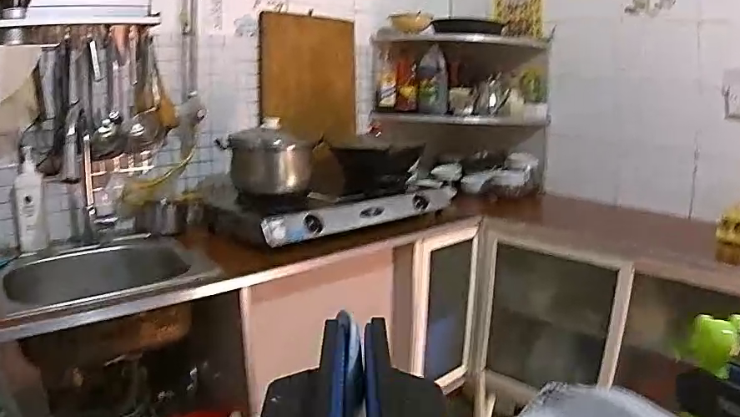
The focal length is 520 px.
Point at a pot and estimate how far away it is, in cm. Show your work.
Location: (268, 161)
Edges: (231, 179), (312, 144)
Size in the image = √((312 - 231)² + (179 - 144)²) = 88 px
Physical size ≈ 24.1 cm
Depth = focal length · physical size / size in the image = 520 · 24.1 / 88 = 142.4 cm
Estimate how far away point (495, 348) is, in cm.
175.3
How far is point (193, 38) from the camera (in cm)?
149.5
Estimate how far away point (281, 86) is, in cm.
174.6
